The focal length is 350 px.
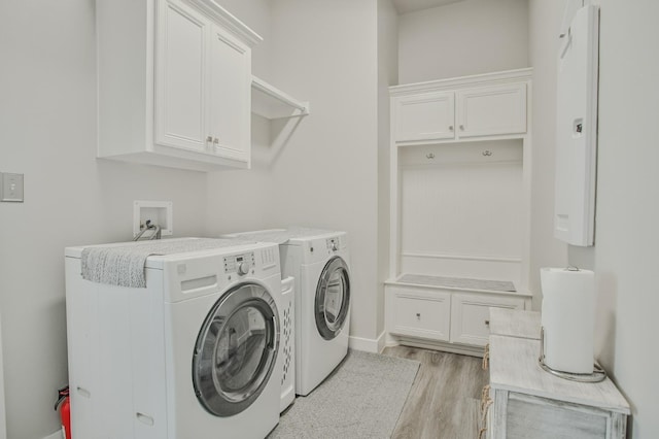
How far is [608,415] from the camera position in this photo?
3.11 ft

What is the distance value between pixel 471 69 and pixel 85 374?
3587 millimetres

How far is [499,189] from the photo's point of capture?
308 cm

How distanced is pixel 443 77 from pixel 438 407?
2.79m

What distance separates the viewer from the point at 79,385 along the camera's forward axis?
1.57m

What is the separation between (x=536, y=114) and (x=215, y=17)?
2.23 meters

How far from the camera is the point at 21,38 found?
1.53 m

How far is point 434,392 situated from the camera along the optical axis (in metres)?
2.31

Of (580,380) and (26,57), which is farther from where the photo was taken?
(26,57)

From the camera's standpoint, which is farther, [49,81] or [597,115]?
[49,81]

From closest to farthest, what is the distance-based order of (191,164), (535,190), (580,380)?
(580,380) → (191,164) → (535,190)

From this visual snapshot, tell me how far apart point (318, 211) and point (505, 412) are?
2245mm

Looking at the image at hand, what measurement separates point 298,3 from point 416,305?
9.55 feet

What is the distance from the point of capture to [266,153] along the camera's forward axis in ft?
10.7

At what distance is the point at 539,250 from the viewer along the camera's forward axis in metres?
2.40

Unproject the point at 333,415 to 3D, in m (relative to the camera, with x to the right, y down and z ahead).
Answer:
(0.02, 1.14, 2.02)

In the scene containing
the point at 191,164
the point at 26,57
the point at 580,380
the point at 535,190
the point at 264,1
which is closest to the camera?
the point at 580,380

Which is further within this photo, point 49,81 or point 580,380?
point 49,81

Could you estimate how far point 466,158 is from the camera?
3.18 meters

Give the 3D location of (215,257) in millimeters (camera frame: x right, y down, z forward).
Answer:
(-469, 155, 1430)

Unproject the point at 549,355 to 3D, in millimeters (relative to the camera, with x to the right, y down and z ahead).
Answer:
(722, 444, 1139)

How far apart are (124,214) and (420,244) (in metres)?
2.49

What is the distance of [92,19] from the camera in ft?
5.91
